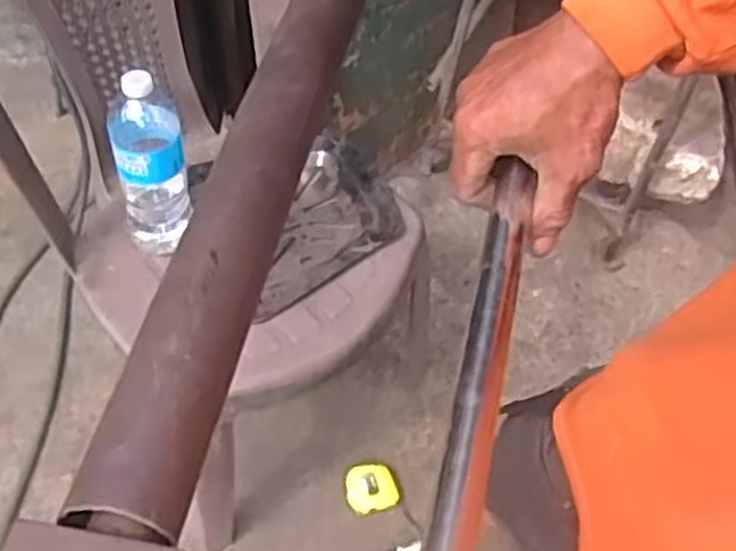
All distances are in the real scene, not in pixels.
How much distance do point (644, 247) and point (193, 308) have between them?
4.566ft

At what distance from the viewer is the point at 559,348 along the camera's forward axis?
152.3 cm

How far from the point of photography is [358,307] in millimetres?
1035

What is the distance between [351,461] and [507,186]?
958mm

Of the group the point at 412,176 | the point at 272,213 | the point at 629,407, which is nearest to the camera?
the point at 272,213

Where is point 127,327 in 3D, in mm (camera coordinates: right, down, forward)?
(-278, 59, 1005)

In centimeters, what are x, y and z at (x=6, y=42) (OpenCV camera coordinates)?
(-82.1, -53.0, 192.1)

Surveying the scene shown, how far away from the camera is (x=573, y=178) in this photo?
1.471 ft

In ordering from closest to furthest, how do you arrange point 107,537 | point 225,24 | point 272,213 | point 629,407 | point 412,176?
1. point 107,537
2. point 272,213
3. point 629,407
4. point 225,24
5. point 412,176

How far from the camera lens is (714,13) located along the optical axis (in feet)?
1.348

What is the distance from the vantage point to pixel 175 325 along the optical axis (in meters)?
0.381

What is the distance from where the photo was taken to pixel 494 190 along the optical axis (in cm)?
48.3

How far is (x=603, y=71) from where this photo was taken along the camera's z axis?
1.388ft

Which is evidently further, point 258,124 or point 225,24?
point 225,24

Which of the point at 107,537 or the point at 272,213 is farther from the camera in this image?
the point at 272,213

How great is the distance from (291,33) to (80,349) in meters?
1.120

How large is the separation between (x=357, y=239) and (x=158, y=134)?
267 millimetres

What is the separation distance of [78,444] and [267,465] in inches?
11.86

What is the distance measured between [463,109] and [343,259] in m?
0.605

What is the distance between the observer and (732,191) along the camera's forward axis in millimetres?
1702

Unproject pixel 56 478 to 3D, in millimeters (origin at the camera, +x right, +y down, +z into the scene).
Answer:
(-469, 304, 1322)

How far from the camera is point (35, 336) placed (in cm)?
146.3

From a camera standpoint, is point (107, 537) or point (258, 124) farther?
point (258, 124)
